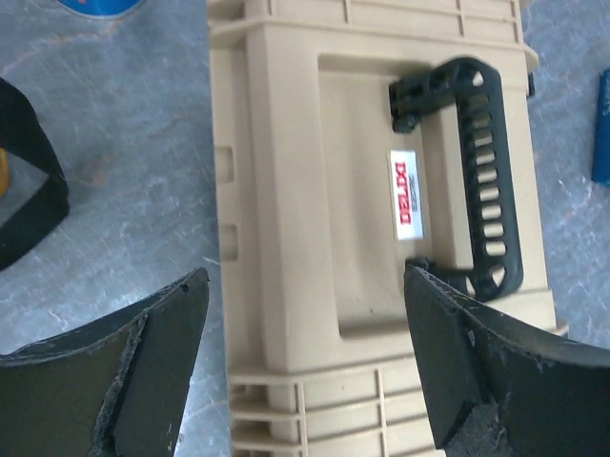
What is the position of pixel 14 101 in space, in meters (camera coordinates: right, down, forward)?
(-0.153, -0.066, 0.191)

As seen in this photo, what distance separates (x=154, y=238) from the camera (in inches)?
15.34

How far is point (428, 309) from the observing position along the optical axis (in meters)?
0.119

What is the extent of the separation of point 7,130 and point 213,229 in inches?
8.99

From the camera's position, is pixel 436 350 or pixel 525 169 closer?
pixel 436 350

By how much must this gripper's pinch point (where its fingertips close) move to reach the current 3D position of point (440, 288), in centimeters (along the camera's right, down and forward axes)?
(4.3, -0.1, -3.1)

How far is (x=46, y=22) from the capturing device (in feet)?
1.243

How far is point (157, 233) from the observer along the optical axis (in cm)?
39.1

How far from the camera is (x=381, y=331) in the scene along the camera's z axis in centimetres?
22.1

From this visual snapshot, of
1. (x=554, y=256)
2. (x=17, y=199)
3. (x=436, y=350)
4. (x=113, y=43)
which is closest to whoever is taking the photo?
(x=436, y=350)

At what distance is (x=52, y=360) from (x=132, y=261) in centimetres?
34.7

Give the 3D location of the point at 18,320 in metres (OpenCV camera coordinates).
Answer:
(-0.276, 0.086, 0.349)

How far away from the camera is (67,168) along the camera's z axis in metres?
0.372

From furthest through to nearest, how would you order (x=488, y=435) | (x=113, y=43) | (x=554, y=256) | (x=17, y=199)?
1. (x=554, y=256)
2. (x=113, y=43)
3. (x=17, y=199)
4. (x=488, y=435)

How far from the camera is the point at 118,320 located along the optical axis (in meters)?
0.094

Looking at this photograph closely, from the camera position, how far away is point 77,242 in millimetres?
369

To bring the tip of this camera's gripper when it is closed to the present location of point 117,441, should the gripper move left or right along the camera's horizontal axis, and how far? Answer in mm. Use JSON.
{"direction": "left", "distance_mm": 39}

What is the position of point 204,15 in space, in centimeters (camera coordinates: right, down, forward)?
(-12.2, -24.6, 42.6)

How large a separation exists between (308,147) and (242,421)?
16.5cm

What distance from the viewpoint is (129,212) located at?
15.16 inches

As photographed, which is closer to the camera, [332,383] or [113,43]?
[332,383]

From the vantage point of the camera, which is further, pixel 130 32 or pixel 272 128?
pixel 130 32

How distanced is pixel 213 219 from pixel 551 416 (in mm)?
379

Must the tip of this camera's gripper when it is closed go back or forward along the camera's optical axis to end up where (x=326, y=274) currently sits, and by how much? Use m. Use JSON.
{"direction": "forward", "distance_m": 0.061}

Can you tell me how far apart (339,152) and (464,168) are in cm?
7.6

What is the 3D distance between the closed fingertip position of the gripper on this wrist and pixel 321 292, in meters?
0.062

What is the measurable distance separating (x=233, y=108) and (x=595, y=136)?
614mm
